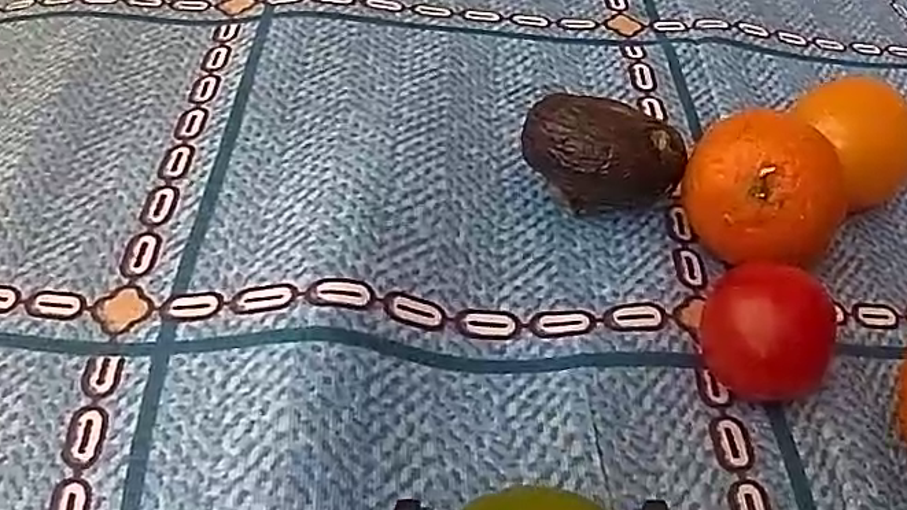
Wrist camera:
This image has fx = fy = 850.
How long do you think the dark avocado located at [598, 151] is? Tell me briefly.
Around 0.037 metres, longest side.
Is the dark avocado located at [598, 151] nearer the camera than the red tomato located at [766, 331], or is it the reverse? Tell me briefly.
The red tomato is nearer the lens.
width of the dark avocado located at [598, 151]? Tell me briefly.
Just about 0.025 metres.
